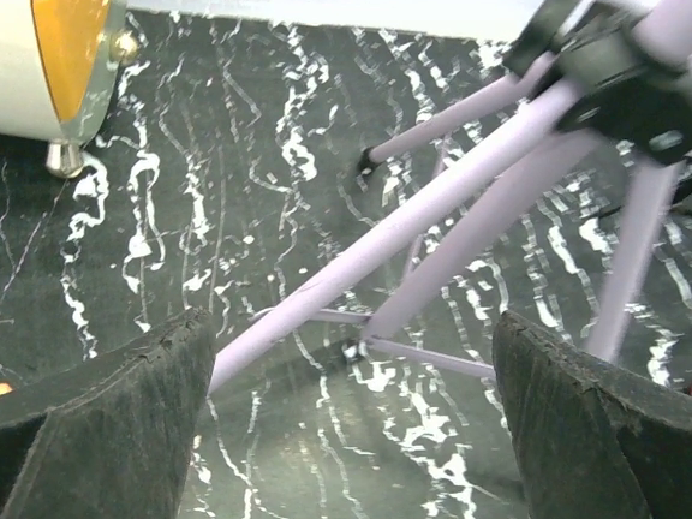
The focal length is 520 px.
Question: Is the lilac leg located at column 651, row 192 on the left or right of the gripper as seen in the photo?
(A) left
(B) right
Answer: B

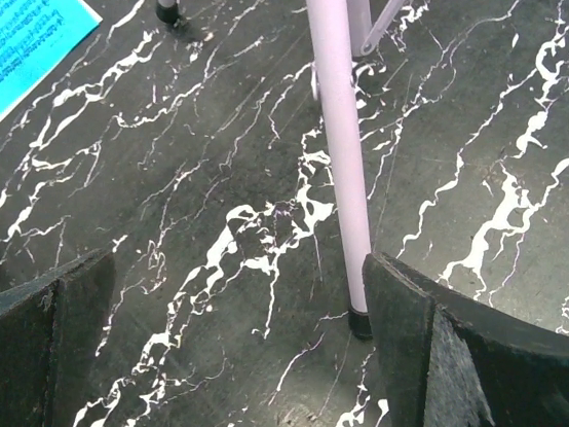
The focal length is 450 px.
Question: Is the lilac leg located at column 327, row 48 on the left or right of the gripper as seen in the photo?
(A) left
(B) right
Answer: B

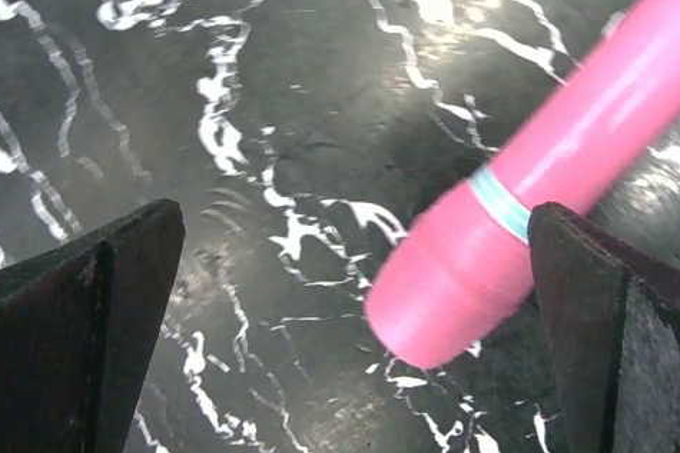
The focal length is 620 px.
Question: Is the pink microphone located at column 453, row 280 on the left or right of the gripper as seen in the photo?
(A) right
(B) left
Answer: A

